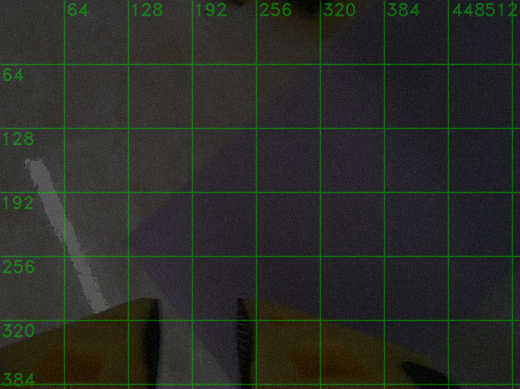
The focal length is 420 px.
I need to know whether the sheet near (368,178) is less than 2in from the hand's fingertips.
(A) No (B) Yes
(A) No
